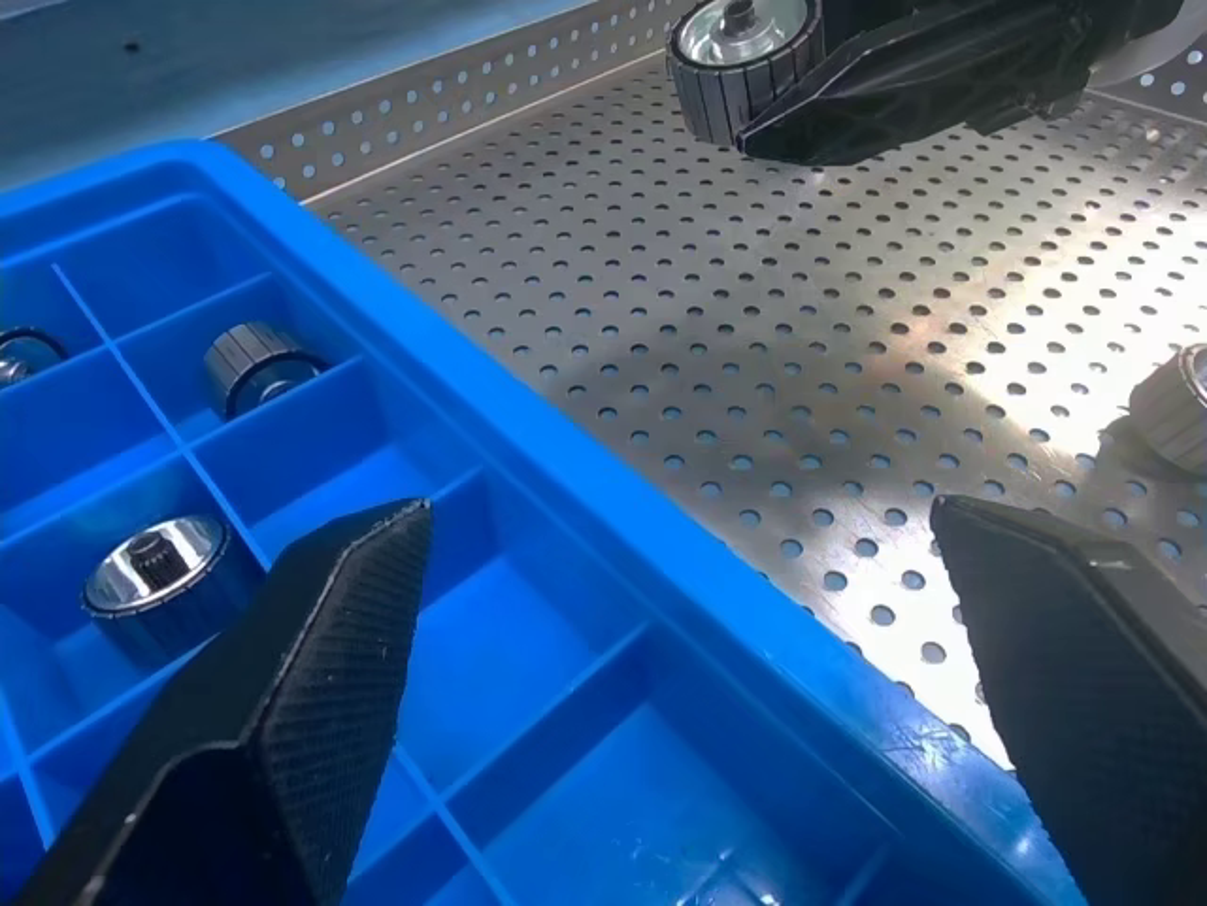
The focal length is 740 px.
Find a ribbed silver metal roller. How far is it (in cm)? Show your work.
Position in the image: (740, 51)
Edges: (670, 72), (806, 72)
Span in the image = 806 - 670 = 136 px
Actual span ≈ 3.2 cm
Depth = focal length · actual span / span in the image = 740 · 3.2 / 136 = 17.4 cm
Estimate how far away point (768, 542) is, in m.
0.209
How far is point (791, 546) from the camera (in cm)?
20.9
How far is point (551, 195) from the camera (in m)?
0.343
